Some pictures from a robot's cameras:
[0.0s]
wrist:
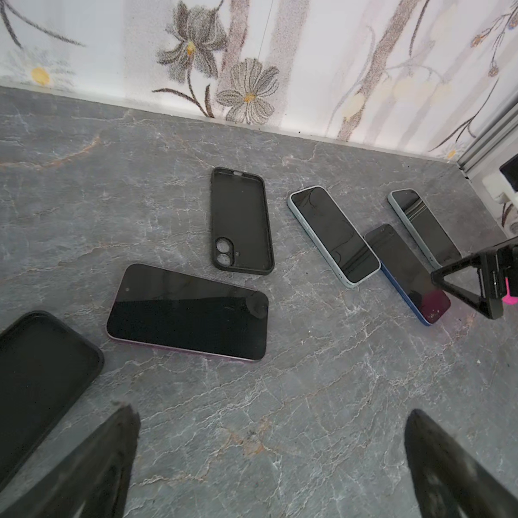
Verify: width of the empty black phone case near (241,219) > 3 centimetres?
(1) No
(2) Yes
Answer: 2
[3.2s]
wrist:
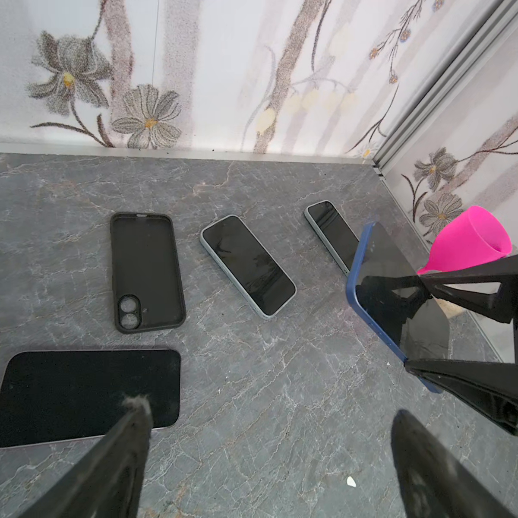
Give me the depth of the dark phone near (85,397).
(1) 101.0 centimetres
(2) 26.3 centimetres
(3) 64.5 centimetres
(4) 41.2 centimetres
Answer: 2
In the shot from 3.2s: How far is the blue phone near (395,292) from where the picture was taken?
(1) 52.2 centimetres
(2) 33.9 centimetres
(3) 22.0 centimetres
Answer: 3
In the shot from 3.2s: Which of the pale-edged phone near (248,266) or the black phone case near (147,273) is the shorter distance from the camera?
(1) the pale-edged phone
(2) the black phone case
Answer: 2
